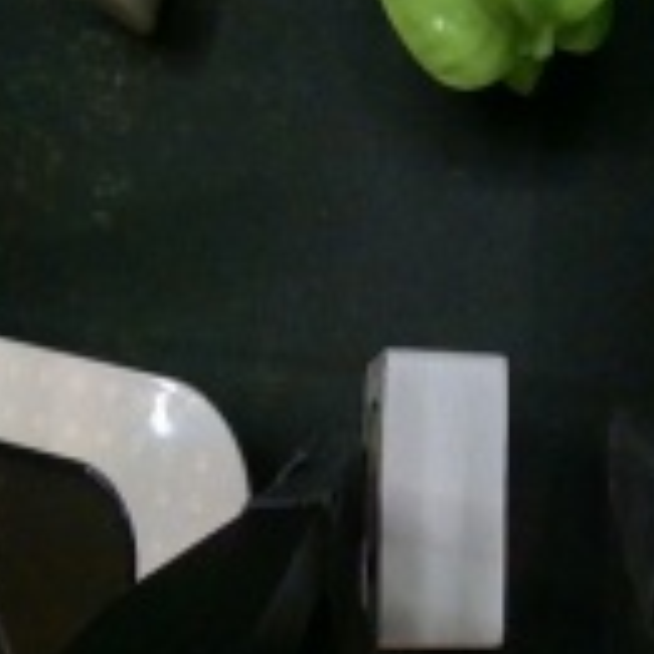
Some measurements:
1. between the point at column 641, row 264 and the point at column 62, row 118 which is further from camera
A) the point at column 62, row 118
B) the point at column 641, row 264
A)
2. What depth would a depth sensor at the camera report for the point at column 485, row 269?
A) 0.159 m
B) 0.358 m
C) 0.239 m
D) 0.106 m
A)
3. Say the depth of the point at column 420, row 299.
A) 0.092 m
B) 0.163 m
B)
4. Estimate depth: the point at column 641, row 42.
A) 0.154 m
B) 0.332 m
A)
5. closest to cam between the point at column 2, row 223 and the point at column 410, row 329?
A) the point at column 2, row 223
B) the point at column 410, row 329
B)
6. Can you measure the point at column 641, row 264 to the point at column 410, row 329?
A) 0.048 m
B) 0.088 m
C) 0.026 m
A)
